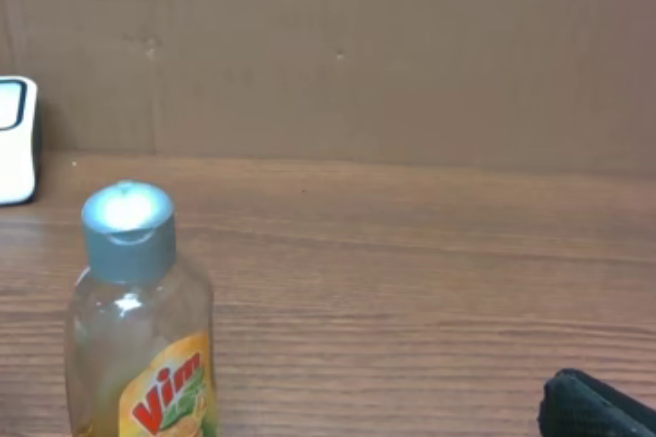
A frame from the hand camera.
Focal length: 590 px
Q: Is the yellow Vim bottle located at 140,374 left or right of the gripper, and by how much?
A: 1.7 inches to the left
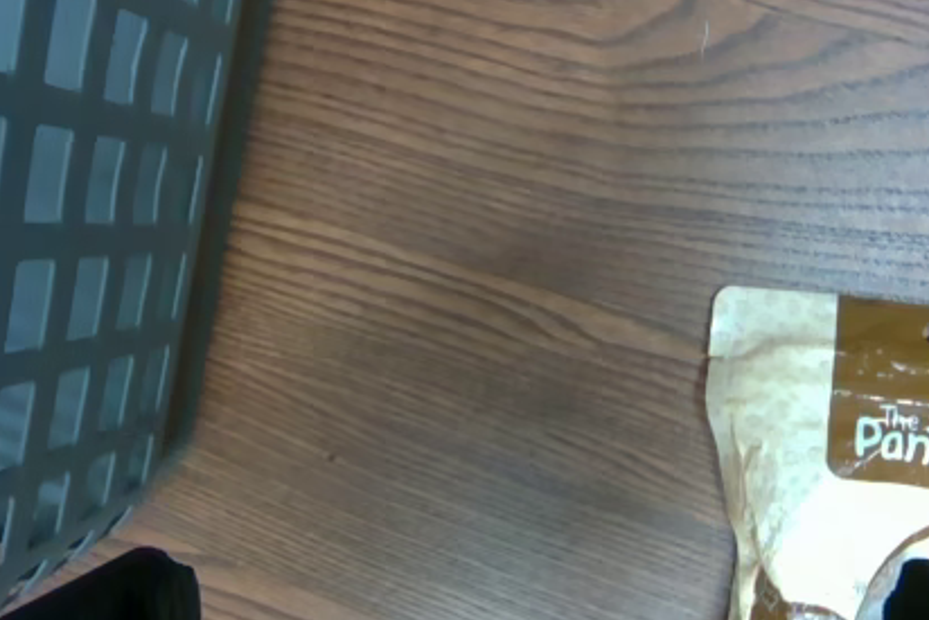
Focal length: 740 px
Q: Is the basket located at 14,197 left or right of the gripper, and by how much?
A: 5.1 inches to the left
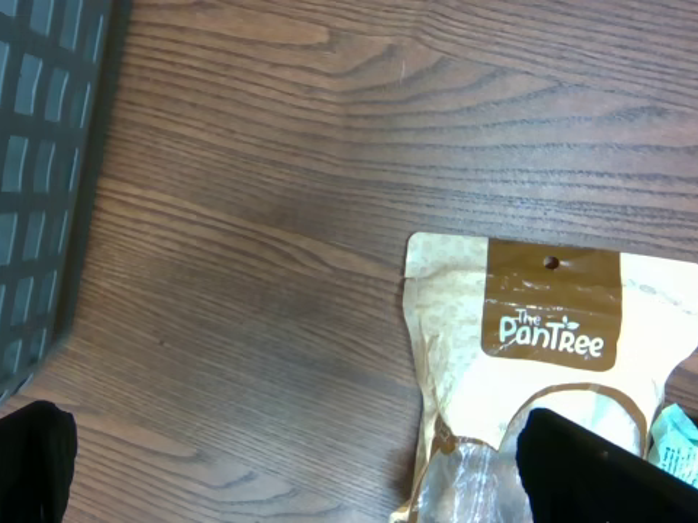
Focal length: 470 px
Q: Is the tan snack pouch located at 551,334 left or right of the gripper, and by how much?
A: 5.4 inches to the right
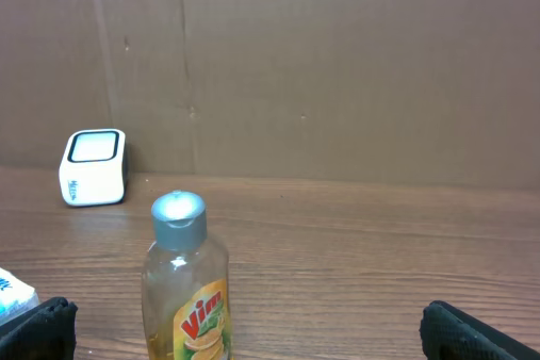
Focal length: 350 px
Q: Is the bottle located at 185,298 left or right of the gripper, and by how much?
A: 1.7 inches to the left
